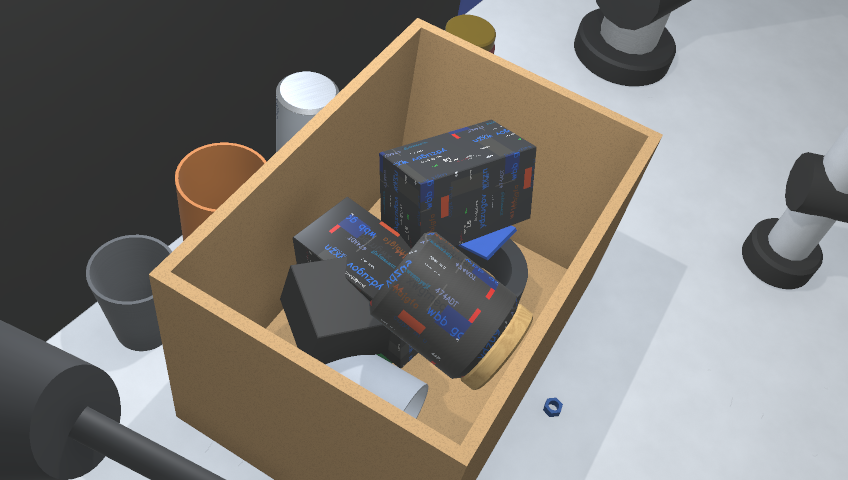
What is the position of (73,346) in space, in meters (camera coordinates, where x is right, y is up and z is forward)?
(-0.331, -0.100, 0.806)

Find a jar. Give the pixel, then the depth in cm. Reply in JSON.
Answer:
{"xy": [451, 311], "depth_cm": 61.8}

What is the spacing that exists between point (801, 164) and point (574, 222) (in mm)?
248

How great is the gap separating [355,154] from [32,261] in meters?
0.697

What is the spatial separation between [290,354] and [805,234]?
610 mm

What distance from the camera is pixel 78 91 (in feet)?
3.830

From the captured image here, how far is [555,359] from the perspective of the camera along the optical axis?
871mm

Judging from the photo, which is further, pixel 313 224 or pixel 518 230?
pixel 518 230

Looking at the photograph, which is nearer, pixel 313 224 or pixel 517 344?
pixel 517 344

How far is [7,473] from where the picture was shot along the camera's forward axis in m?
0.293

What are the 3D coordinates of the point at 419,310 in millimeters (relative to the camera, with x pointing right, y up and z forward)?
(-3, -51, 619)

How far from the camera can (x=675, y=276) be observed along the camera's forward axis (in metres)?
0.961

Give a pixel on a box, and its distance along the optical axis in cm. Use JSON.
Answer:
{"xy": [458, 184], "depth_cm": 70.5}

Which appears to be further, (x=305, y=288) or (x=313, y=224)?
(x=313, y=224)

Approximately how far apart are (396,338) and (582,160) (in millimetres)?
266

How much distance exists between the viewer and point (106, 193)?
4.392ft

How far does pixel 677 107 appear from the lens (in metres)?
1.146

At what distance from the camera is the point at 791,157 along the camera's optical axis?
111.4cm

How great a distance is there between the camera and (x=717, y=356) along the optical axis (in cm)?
90.0
